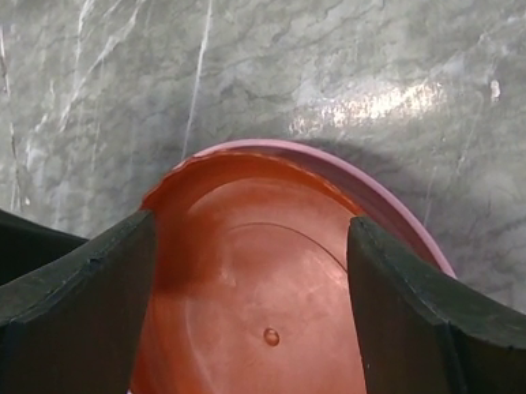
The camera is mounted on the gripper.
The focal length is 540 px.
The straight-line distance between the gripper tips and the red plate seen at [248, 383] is 14.2 cm.
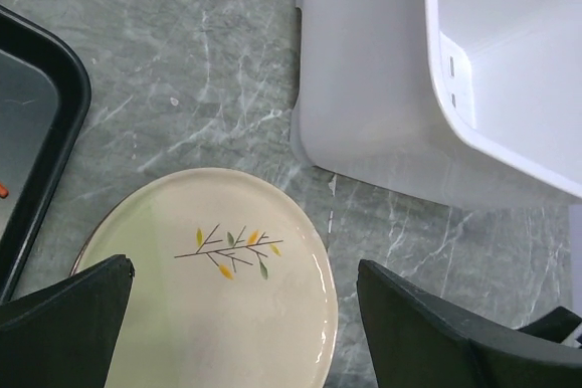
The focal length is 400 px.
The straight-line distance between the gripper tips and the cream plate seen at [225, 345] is 15.3 cm.
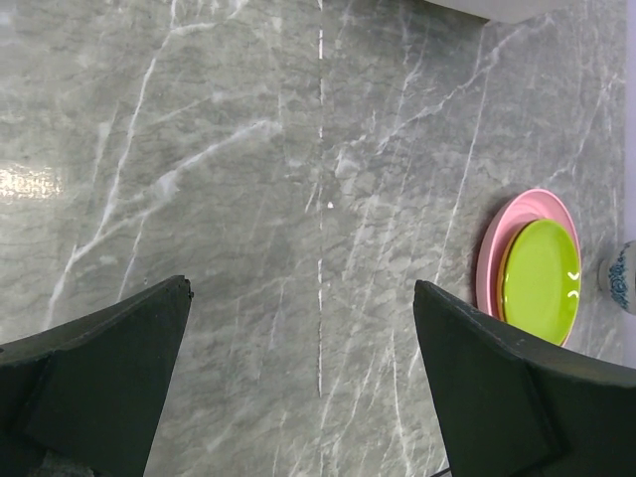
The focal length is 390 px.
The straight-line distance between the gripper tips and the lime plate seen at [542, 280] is 40.2 cm.
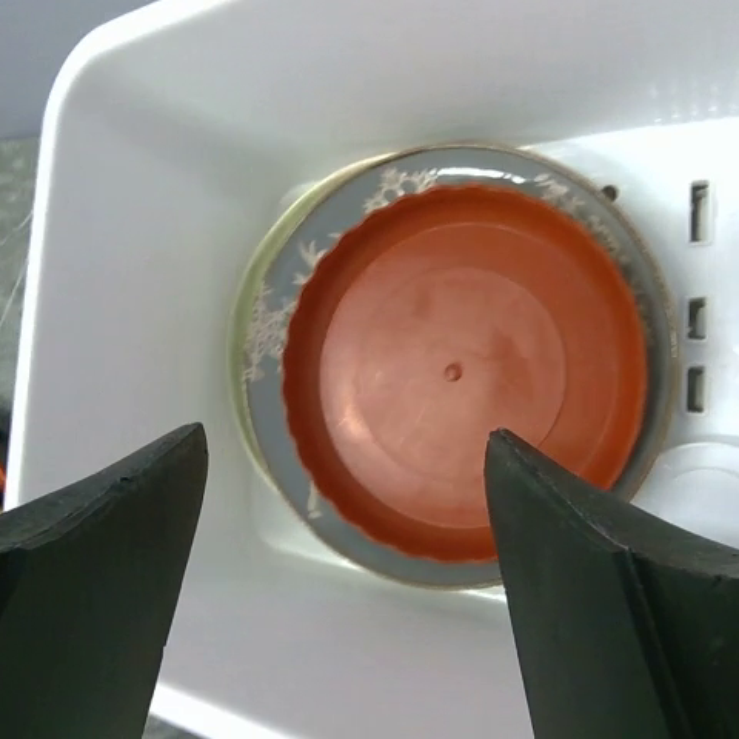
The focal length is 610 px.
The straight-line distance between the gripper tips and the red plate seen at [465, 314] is 16.3 cm.
